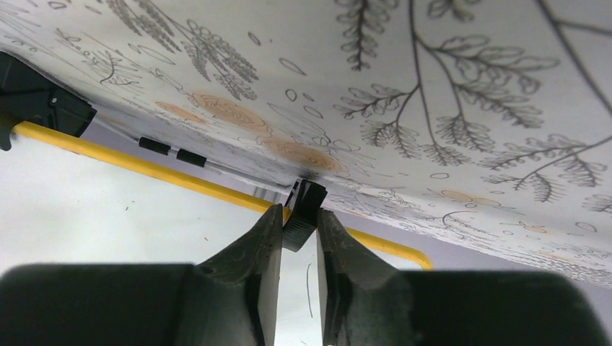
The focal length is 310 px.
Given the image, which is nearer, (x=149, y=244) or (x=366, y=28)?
(x=366, y=28)

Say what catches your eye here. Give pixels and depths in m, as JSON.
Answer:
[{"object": "board", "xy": [108, 209], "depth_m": 0.178}]

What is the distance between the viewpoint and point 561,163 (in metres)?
0.062

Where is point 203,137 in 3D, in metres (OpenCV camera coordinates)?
(-0.060, -0.022, 0.178)

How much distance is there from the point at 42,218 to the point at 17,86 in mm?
82

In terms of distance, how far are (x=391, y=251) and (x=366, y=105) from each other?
4.39 inches

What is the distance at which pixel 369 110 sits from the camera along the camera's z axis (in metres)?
0.068

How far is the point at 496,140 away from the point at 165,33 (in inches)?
2.79

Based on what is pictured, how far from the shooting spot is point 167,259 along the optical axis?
0.189 m

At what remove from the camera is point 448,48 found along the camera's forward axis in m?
0.041

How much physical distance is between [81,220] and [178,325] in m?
0.191

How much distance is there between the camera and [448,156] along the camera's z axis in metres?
0.080

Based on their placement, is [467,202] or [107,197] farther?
[107,197]

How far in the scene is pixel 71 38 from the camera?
0.284ft

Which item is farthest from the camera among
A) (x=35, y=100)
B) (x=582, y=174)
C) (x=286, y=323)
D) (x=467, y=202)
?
(x=286, y=323)

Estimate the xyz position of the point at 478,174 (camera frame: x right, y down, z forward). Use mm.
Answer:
(47, -1, 85)

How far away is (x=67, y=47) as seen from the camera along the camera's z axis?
9.6 centimetres

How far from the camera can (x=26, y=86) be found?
0.464 feet
